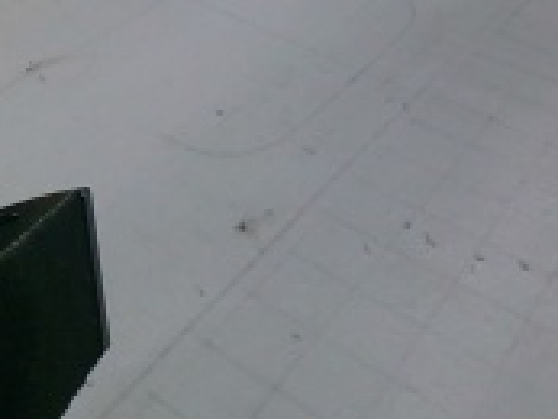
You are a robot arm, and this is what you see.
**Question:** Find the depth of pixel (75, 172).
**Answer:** 24.4 cm

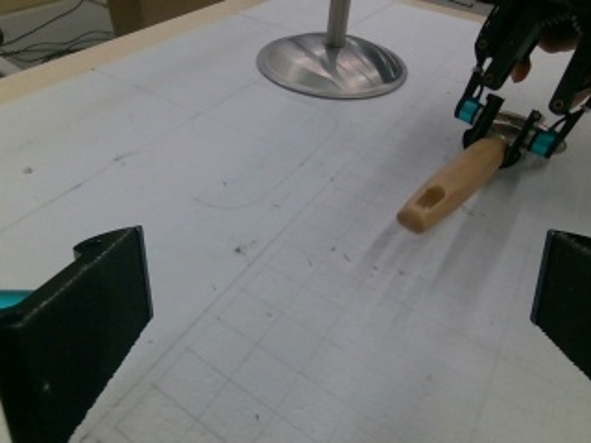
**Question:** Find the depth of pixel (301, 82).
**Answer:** 36.1 cm

